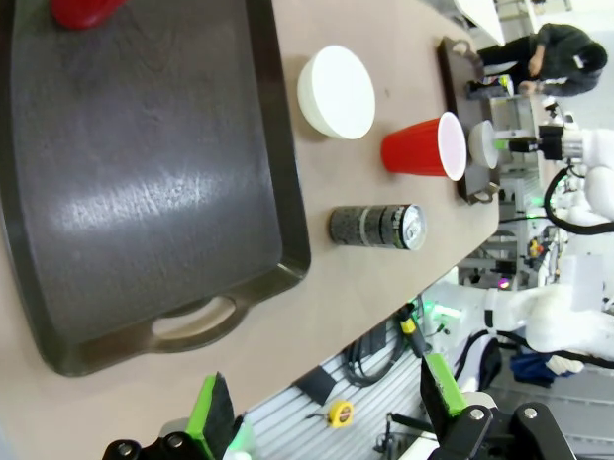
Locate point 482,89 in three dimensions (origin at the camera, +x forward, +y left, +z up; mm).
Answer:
(763, -430, 346)

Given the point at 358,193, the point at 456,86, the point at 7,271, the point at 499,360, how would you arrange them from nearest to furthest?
1. the point at 7,271
2. the point at 358,193
3. the point at 456,86
4. the point at 499,360

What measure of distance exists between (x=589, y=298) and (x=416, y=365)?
6.889 feet

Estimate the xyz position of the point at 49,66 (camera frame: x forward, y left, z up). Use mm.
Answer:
(213, 206, 131)

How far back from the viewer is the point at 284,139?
0.369 m

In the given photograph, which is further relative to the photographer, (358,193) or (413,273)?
(413,273)

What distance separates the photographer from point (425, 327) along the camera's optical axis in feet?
3.075

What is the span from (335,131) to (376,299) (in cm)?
27.1

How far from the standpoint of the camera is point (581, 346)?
653 millimetres

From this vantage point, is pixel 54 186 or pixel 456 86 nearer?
pixel 54 186

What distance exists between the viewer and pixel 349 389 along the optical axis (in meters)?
0.723

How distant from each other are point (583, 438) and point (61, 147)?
3907 millimetres

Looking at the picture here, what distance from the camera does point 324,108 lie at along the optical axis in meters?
0.372

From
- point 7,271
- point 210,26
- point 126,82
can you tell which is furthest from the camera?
point 210,26

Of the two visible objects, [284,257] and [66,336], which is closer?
[66,336]

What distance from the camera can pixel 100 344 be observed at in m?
0.251

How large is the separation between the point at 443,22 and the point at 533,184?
163.2cm

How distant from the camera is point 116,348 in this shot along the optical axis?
252 millimetres

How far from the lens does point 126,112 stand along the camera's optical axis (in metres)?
0.266

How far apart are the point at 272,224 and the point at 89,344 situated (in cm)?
22.2

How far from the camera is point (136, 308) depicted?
0.279 metres

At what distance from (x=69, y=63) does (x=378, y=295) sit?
0.493m

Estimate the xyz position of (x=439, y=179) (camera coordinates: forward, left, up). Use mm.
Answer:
(677, -262, 101)
